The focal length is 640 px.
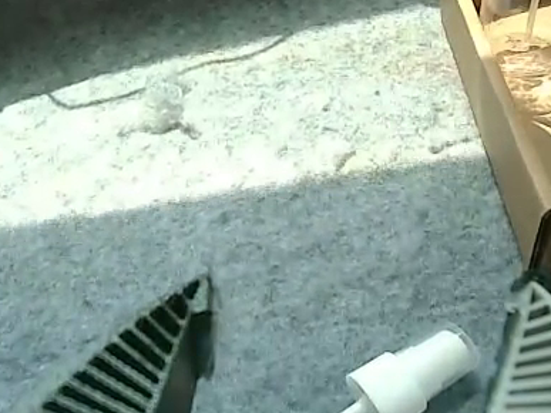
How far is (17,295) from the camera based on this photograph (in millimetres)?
281

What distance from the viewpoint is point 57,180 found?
316mm

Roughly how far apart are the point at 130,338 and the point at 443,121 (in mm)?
216

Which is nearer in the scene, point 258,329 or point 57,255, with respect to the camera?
point 258,329

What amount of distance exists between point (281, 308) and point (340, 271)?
0.093 feet

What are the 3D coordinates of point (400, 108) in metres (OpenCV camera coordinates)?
(0.058, -0.045, 0.302)

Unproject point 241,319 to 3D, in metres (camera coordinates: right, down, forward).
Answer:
(-0.014, 0.045, 0.255)

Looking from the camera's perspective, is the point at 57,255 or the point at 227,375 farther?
the point at 57,255

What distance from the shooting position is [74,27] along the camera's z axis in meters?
0.383

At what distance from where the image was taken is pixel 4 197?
315 mm

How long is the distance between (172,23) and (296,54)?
8.2 cm

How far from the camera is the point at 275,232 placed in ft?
0.902

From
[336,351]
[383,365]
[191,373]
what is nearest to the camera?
[191,373]

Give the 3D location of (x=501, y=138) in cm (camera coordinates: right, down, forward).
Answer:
(8.5, -2.6, 25.0)

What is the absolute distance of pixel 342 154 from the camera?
0.962 ft

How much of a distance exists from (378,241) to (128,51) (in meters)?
0.188

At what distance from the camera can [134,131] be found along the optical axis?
0.325 metres

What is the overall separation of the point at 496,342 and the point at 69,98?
0.811 ft

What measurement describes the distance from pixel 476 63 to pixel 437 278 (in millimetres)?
89

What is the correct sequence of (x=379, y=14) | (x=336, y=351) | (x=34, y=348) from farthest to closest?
(x=379, y=14) > (x=34, y=348) > (x=336, y=351)

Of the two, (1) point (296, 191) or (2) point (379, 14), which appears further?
(2) point (379, 14)

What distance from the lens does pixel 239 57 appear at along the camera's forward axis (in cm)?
34.1

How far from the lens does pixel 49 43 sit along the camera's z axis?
14.93 inches
